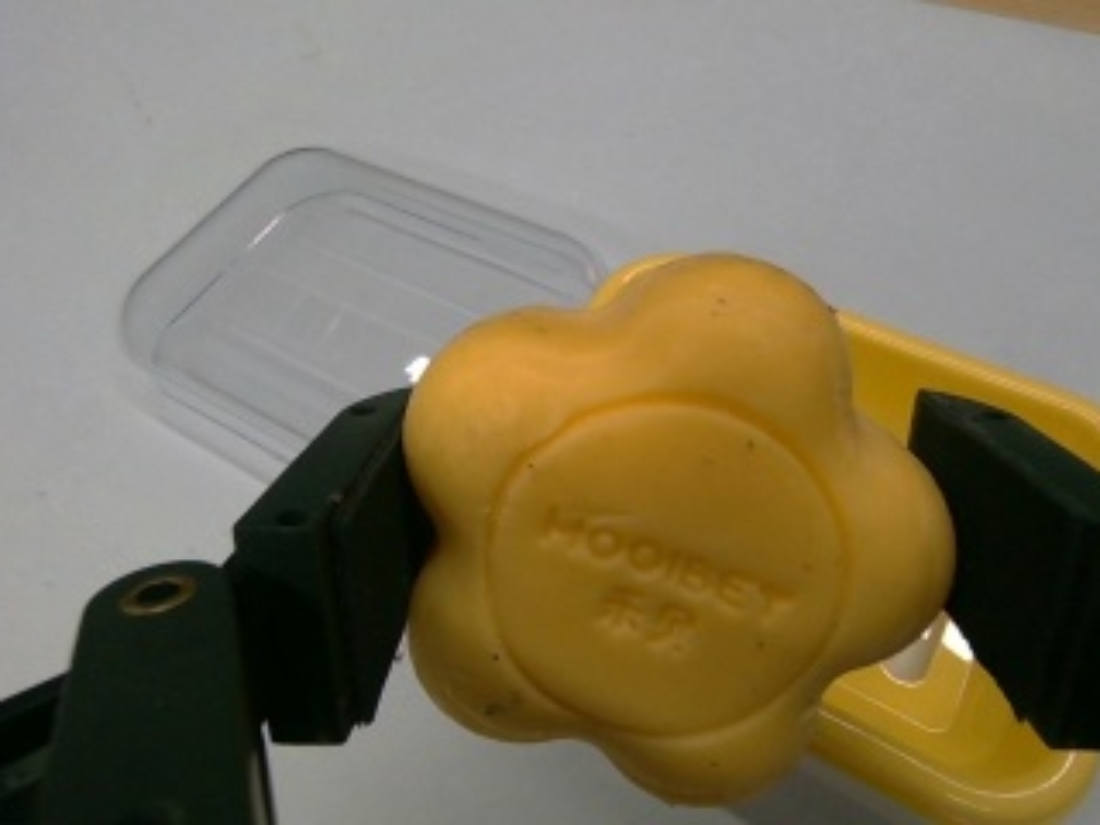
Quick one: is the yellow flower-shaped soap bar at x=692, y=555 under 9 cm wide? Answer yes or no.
yes
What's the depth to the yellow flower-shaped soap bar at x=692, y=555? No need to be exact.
7 cm, roughly.
